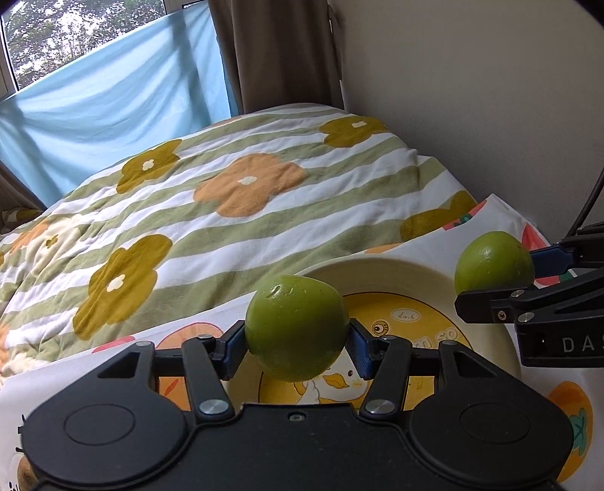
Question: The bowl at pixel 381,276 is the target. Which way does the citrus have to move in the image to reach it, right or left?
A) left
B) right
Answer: A)

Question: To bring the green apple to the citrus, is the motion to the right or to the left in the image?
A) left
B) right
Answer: B)

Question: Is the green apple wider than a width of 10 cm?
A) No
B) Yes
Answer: A)

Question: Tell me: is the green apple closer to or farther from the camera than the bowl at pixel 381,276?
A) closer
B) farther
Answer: A)

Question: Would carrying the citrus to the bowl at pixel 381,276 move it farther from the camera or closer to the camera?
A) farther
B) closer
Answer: A)

